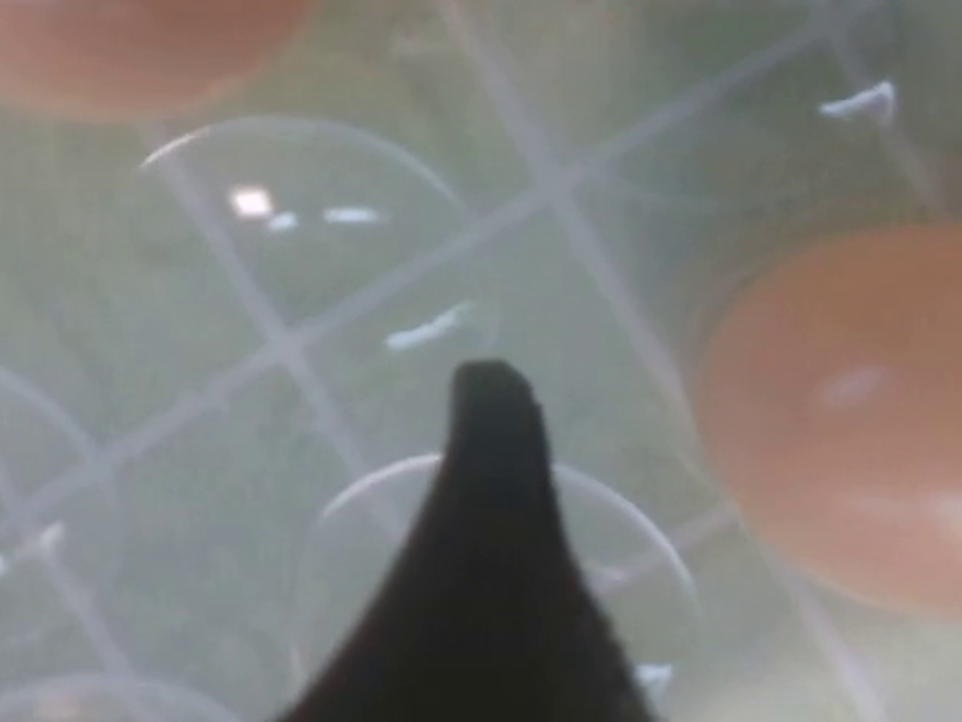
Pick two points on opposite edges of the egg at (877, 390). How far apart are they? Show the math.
Physical span: about 4.0 cm
Edge pixels: (877, 232), (877, 598)
Span in the image = 598 - 232 = 366 px
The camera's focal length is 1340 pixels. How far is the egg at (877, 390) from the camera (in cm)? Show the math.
Depth = focal length * physical span / span in the image = 1340 * 4.0 / 366 = 14.6 cm
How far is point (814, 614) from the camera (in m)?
0.177
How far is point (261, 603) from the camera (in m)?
0.178
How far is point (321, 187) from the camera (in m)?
0.174
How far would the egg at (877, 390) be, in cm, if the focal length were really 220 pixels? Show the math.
Depth = focal length * physical span / span in the image = 220 * 4.0 / 366 = 2.4 cm
